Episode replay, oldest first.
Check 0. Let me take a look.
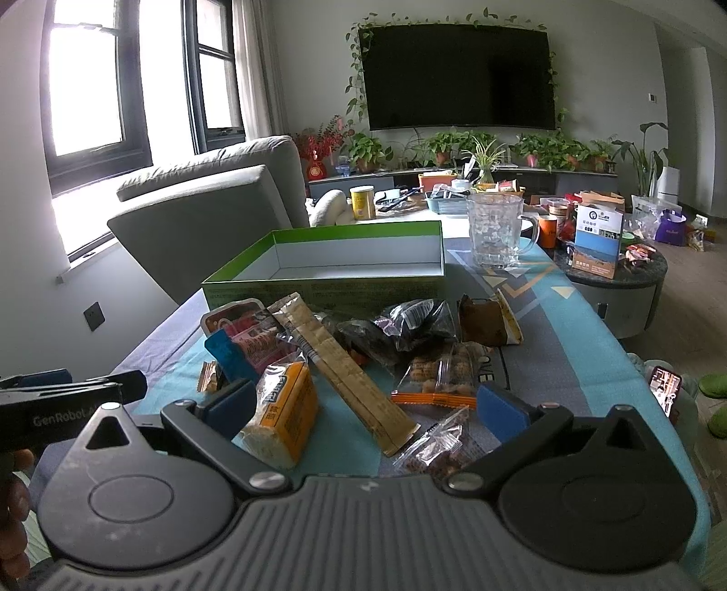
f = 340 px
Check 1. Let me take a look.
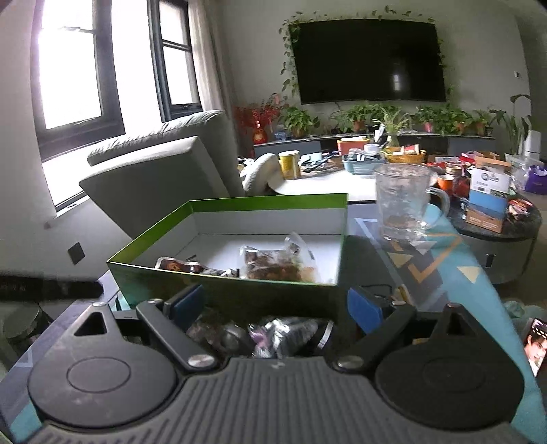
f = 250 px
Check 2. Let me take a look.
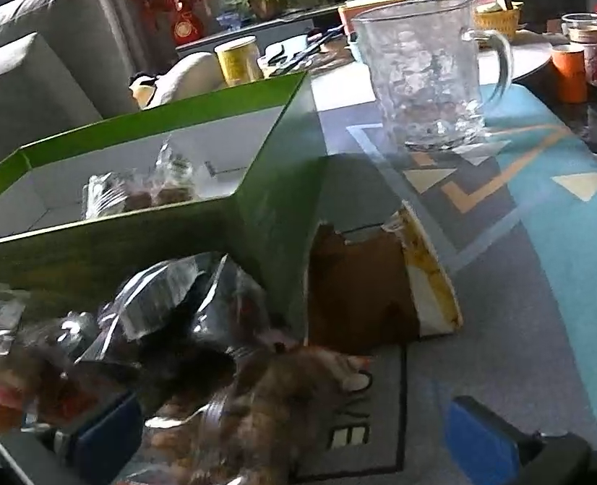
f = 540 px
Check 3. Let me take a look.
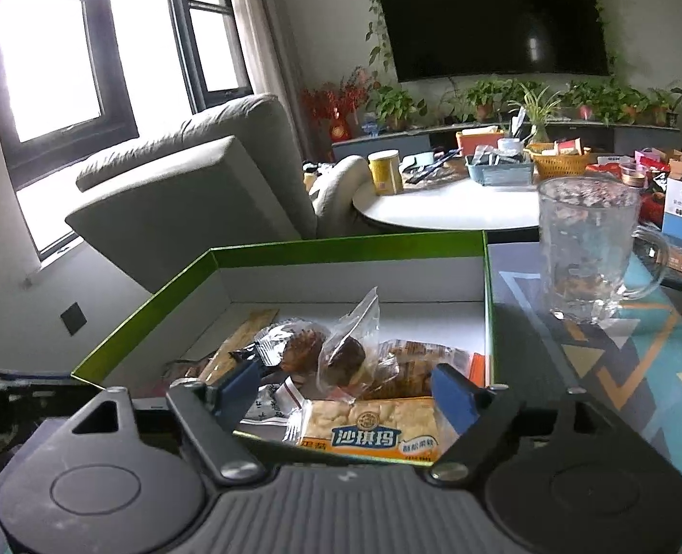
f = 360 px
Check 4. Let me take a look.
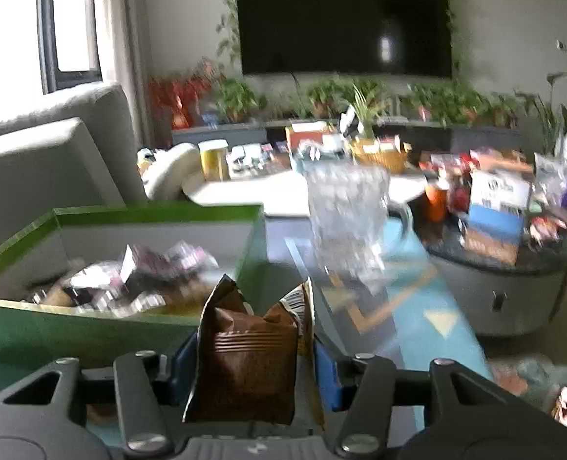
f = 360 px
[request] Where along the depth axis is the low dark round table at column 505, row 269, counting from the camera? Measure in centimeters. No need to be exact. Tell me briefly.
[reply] 72 centimeters, roughly.
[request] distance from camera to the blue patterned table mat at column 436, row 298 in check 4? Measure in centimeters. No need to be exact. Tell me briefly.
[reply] That's 32 centimeters.
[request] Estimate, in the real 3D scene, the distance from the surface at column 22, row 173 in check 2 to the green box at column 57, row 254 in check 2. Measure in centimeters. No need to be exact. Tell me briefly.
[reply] It comes to 26 centimeters.
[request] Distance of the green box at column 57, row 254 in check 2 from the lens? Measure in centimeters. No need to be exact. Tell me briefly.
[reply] Depth: 24 centimeters.
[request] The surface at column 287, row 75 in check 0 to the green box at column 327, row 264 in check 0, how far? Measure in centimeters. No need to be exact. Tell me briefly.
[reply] Best guess: 266 centimeters.
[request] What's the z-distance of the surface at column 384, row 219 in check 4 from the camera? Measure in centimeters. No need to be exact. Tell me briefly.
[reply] Maybe 35 centimeters.
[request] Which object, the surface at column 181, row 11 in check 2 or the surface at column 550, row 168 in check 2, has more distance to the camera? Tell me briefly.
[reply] The surface at column 181, row 11 in check 2 is the more distant one.
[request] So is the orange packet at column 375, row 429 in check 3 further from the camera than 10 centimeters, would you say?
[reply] yes
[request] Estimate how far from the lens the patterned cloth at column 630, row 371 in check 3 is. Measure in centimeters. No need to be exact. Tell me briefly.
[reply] I'd estimate 18 centimeters.
